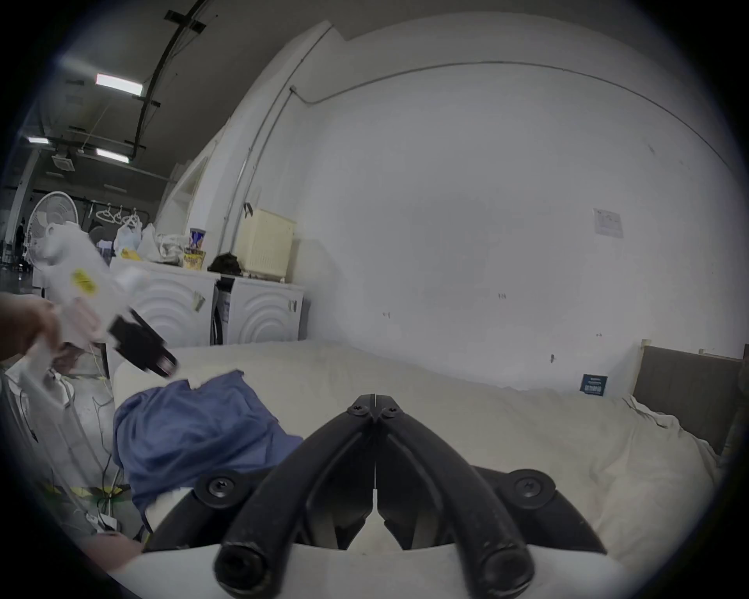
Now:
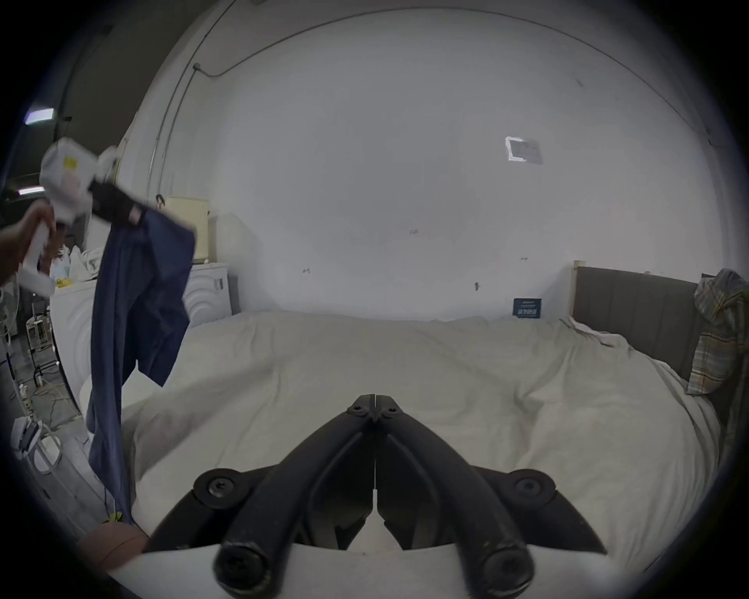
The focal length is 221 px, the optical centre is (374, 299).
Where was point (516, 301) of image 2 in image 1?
[585, 377]
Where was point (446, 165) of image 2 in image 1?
[539, 232]
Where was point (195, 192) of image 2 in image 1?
[280, 210]
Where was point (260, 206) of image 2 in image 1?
[348, 240]
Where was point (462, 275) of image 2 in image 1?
[541, 345]
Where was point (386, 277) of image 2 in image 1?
[467, 337]
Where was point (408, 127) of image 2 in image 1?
[505, 188]
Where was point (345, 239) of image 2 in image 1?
[432, 291]
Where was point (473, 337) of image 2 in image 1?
[548, 410]
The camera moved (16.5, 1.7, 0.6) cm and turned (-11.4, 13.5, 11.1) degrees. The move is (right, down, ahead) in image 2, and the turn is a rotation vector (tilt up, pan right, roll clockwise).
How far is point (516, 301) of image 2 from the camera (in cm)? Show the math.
In image 1: (585, 377)
Lens distortion: too large to triangulate
Estimated depth ≈ 104.9 cm
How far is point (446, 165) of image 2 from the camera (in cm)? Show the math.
In image 1: (539, 232)
Lens distortion: too large to triangulate
Estimated depth ≈ 101.1 cm
